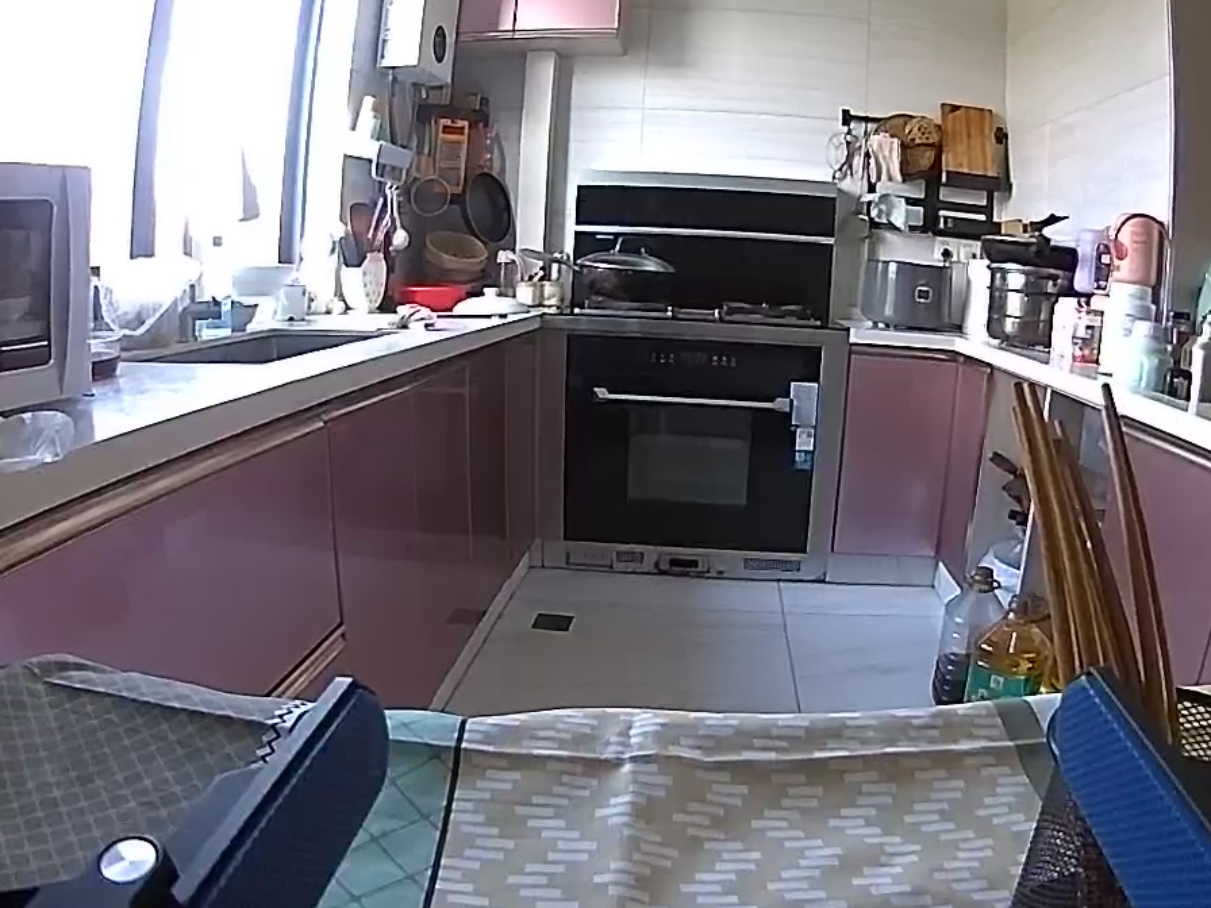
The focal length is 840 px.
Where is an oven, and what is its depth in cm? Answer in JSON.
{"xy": [698, 438], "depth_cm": 248.6}
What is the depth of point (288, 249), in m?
2.13
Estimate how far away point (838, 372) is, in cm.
242.4
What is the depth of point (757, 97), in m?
2.80
